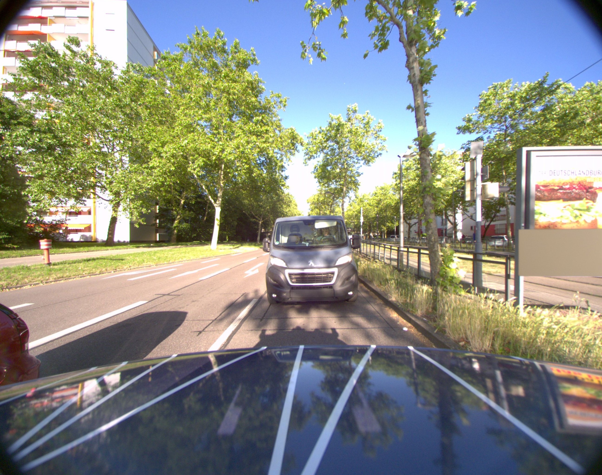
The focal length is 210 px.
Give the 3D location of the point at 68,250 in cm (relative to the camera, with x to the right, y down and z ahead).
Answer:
(-1811, 81, 1635)

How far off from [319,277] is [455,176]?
32.8 meters

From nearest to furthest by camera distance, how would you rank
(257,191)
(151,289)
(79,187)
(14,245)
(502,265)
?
(502,265)
(151,289)
(14,245)
(79,187)
(257,191)

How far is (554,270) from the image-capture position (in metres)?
3.17

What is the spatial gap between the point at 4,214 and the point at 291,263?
2072 centimetres

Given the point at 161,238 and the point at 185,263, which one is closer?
the point at 185,263

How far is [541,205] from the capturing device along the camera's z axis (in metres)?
3.12

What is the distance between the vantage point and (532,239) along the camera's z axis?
3145mm

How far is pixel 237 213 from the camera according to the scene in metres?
53.2

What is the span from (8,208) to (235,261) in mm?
14493

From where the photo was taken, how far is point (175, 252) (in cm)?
1776

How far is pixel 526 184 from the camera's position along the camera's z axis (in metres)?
3.25

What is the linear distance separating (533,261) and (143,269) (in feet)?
51.0

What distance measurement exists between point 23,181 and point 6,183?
1253mm

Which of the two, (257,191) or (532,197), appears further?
(257,191)

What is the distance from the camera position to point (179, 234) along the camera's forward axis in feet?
110

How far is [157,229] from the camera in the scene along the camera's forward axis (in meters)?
44.0

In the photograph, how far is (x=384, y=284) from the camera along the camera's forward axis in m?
5.99

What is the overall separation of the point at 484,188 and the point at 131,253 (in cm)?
2086

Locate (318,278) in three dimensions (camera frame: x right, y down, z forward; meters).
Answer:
(0.31, 0.75, 4.11)

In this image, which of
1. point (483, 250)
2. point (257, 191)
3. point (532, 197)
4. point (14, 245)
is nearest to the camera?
point (532, 197)

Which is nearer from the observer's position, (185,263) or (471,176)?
(471,176)

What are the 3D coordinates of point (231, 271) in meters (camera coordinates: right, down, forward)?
(-3.78, 1.67, 11.30)
